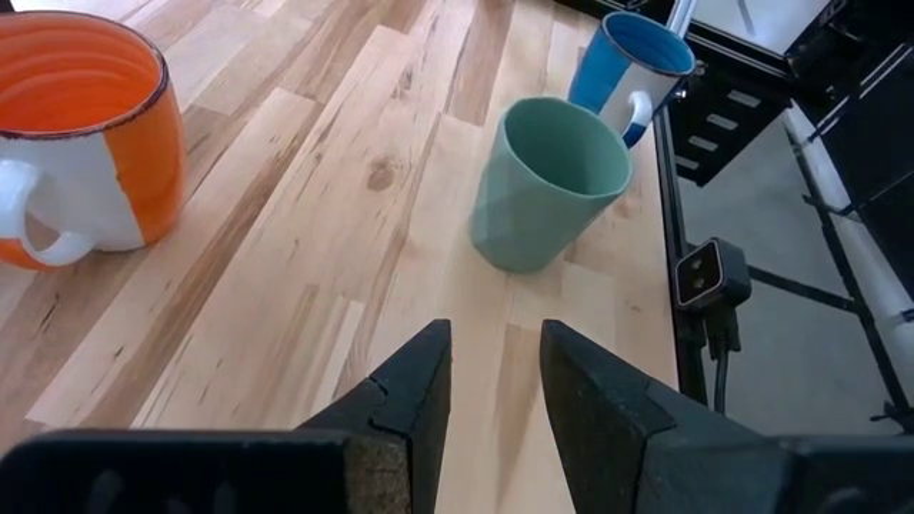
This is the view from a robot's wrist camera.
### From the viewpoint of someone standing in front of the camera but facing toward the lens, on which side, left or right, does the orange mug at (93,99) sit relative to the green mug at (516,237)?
right

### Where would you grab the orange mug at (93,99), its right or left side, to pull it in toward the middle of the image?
right

